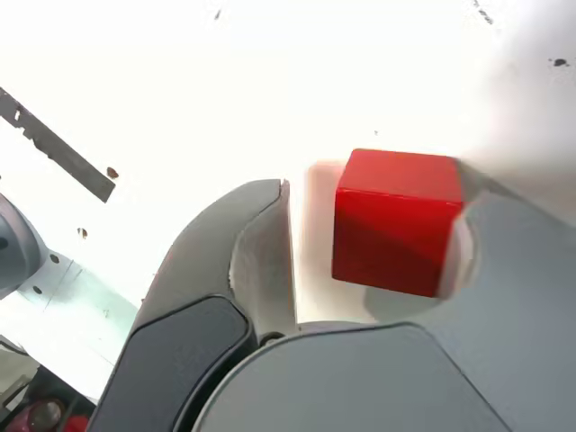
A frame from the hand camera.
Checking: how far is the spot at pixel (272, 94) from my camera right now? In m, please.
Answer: Maybe 0.150 m.
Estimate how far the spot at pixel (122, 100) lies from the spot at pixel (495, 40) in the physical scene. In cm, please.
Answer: roughly 16.3 cm
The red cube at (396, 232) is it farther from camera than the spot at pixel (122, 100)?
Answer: no
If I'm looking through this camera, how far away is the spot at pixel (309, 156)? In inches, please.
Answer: I'd estimate 6.3 in.
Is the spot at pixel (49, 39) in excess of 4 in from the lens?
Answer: yes
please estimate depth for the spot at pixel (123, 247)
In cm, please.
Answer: 23.4 cm from the camera.
